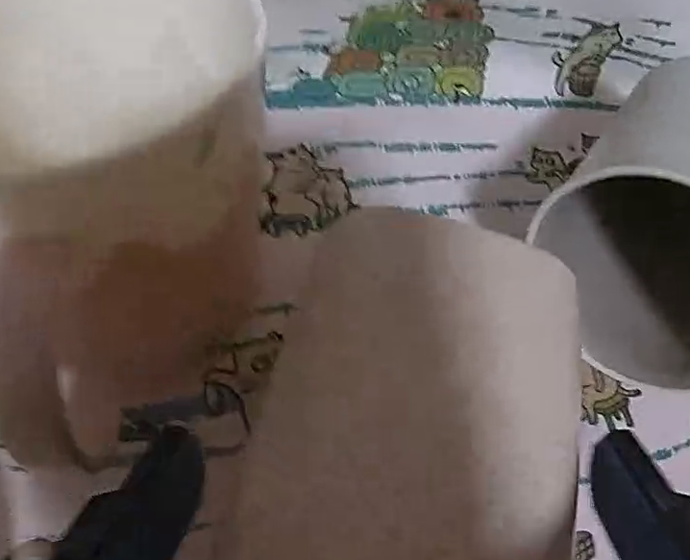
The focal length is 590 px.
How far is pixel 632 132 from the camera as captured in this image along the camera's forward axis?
15.2cm

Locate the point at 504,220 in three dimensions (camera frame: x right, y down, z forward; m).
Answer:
(0.059, -0.022, 0.215)

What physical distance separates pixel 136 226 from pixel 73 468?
0.083 meters

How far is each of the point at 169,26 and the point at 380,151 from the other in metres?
0.113

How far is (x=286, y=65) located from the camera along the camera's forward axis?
0.225 m

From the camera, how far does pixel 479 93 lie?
25.5cm

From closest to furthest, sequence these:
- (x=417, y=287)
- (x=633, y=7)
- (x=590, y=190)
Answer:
(x=417, y=287)
(x=590, y=190)
(x=633, y=7)

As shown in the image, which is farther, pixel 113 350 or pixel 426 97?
pixel 426 97

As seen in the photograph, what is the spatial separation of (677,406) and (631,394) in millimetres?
19

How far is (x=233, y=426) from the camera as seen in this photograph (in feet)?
0.526

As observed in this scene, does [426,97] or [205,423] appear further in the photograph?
[426,97]

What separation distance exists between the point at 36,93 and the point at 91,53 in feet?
0.055

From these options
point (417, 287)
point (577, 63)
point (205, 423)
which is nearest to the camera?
point (417, 287)

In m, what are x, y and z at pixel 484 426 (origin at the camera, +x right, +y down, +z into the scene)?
(0.024, 0.025, 0.098)

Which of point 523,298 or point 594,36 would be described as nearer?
point 523,298

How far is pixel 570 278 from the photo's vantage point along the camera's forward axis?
128mm

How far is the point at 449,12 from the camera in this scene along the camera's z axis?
0.696 feet

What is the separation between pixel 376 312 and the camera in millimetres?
110

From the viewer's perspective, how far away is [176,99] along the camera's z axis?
5.42 inches

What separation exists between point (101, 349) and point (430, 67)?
0.592 feet

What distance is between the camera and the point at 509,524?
8.8 centimetres

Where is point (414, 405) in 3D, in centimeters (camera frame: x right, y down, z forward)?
(1.2, 2.2, 9.9)
